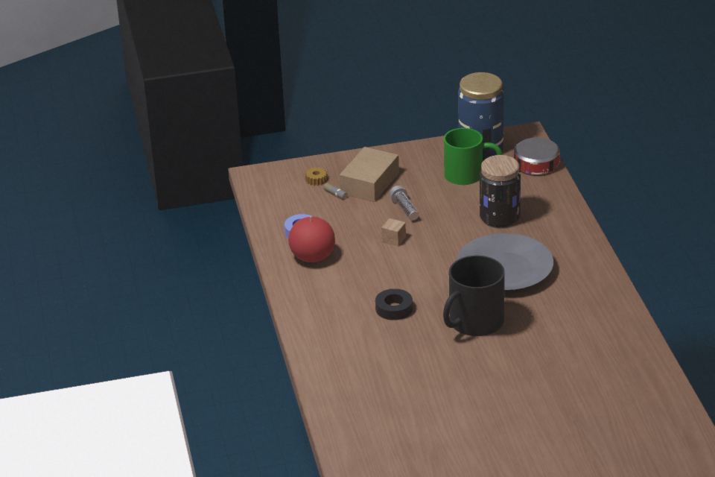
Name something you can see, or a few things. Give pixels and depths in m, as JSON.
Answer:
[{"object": "jar", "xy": [482, 108], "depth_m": 3.590}, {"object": "gear", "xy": [316, 176], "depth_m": 3.606}]

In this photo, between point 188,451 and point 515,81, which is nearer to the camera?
point 188,451

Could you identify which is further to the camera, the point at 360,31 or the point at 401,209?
the point at 360,31

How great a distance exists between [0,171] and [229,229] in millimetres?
724

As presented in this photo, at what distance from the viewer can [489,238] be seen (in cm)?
342.1

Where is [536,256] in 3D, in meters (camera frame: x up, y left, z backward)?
(-0.031, -0.312, -3.383)

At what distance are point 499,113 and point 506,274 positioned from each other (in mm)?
394

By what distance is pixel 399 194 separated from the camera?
11.581 feet

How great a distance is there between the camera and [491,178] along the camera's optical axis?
3.418 meters

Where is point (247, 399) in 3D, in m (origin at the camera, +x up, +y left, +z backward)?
(-0.376, 0.256, -4.524)

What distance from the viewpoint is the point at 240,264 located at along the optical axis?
4.966m

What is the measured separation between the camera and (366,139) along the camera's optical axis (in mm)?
5430

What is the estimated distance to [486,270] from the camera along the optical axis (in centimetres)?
324.8

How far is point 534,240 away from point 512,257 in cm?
5.2

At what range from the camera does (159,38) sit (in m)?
5.115

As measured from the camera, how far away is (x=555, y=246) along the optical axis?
3.423 meters

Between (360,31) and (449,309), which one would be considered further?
(360,31)

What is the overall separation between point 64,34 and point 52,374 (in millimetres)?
1613
